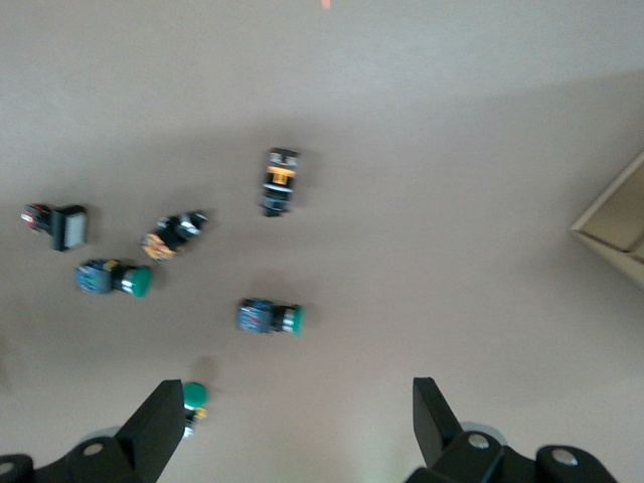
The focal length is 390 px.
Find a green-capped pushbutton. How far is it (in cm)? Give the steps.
Position in the image: (195, 394)
Edge pixels: (195, 382), (195, 409)
Size in pixels = 409 - 382 = 27 px
True size ~ 3.5 cm
Depth = focal length * true size / size in pixels = 390 * 3.5 / 27 = 50.6 cm
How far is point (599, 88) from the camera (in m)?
0.42
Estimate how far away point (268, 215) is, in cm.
44.7
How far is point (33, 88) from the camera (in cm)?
41.7
